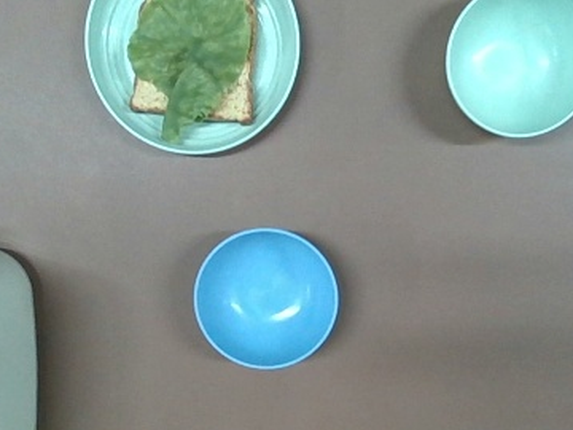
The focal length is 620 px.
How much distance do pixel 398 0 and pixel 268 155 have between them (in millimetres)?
191

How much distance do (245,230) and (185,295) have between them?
108mm

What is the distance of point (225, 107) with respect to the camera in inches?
23.39

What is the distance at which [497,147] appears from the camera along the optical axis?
61.3 centimetres

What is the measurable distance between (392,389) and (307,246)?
0.599 ft

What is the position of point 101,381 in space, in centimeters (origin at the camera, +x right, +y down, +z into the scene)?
(-19.6, 17.6, 64.1)

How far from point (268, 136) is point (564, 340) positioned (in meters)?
0.37

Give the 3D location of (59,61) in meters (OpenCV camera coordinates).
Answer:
(-0.219, -0.147, 0.620)

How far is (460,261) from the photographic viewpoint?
621mm

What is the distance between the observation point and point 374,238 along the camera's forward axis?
62.4 centimetres

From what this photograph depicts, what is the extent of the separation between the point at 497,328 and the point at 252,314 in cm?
25.3

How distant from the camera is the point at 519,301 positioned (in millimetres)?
621

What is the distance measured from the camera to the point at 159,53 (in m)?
0.59

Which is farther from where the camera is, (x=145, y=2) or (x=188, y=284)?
(x=188, y=284)

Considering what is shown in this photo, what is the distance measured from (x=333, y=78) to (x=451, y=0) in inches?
5.20

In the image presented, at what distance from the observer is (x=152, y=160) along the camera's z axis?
62.5 cm

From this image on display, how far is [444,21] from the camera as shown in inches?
23.89

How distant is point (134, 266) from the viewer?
633 mm

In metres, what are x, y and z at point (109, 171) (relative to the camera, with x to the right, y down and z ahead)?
(-0.176, -0.042, 0.627)
